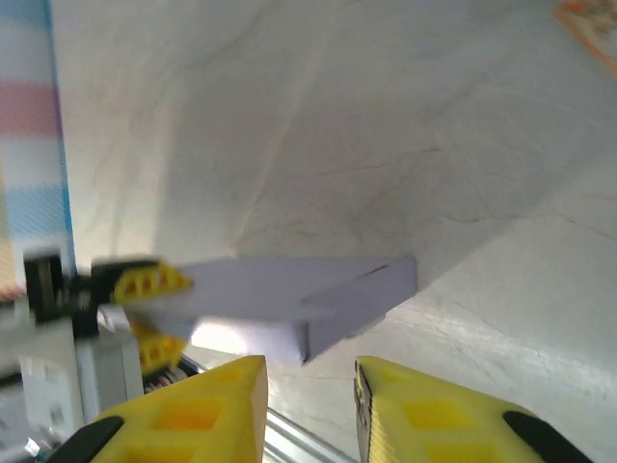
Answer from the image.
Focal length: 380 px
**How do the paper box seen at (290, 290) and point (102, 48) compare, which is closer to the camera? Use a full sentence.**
Looking at the paper box seen at (290, 290) and point (102, 48), what sits nearer the lens is the paper box seen at (290, 290).

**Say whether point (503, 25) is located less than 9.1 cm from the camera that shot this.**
No

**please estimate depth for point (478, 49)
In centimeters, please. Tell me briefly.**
The camera's distance to point (478, 49) comes out to 23.1 cm.

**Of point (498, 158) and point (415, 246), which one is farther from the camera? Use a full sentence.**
Of point (415, 246) and point (498, 158), the more distant from the viewpoint is point (415, 246).

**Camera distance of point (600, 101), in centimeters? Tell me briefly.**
The distance from the camera to point (600, 101) is 19.9 cm.

